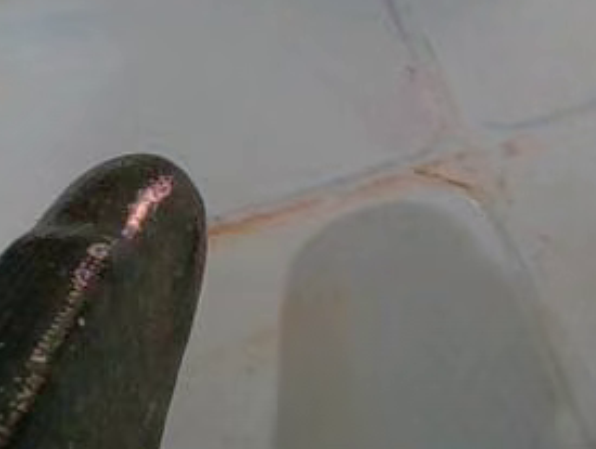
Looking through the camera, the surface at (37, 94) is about 16 cm away.
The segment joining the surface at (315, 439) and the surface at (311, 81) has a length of 7 cm.
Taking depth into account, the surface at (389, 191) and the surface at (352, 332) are 3 cm apart.
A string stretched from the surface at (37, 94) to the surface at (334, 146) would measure 5 cm.
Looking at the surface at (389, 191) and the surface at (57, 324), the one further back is the surface at (389, 191).
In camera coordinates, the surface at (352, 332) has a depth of 13 cm.
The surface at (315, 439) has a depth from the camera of 12 cm.
